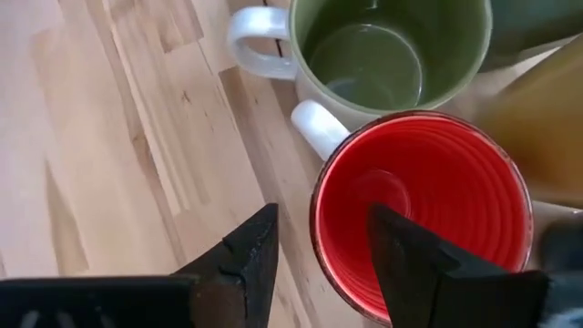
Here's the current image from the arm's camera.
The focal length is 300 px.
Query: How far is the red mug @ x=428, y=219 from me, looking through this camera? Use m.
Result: ~0.164 m.
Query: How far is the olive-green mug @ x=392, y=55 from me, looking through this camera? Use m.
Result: ~0.217 m.
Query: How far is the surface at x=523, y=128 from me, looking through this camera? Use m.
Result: ~0.153 m.
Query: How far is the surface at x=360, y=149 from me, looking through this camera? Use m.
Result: ~0.141 m.
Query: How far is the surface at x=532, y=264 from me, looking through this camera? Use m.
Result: ~0.249 m.
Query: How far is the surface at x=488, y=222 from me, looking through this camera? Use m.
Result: ~0.130 m.
